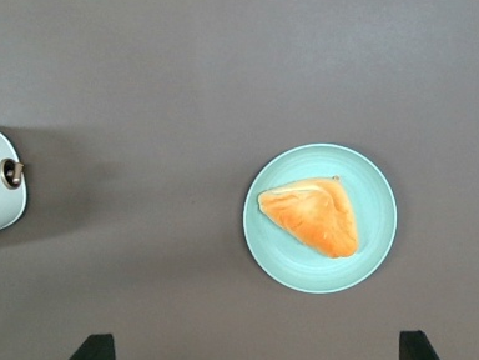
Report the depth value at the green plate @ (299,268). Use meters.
0.642 meters or so.

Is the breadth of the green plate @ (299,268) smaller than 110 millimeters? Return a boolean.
False

